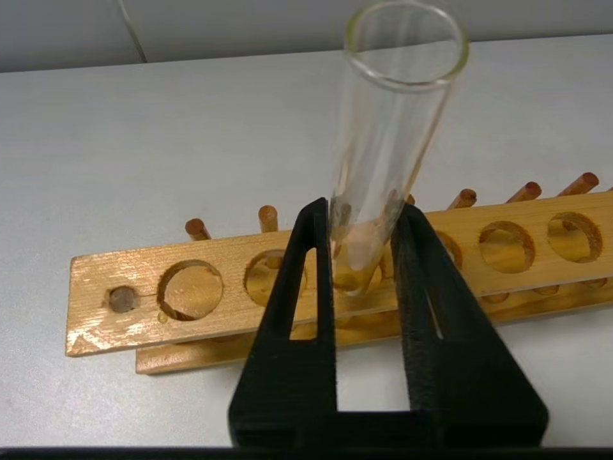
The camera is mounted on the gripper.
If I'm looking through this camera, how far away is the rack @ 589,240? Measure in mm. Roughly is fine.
164 mm
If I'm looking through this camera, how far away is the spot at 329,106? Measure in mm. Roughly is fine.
295 mm
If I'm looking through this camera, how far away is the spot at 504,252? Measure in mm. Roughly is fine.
168 mm
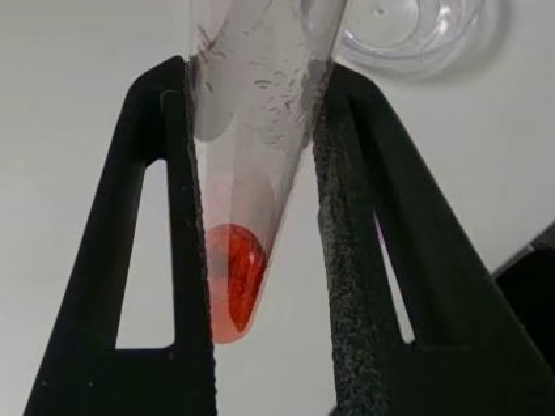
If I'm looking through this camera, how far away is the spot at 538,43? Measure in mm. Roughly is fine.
434 mm
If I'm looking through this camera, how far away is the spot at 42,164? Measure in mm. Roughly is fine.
408 mm
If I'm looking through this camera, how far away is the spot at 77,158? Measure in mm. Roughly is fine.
410 mm
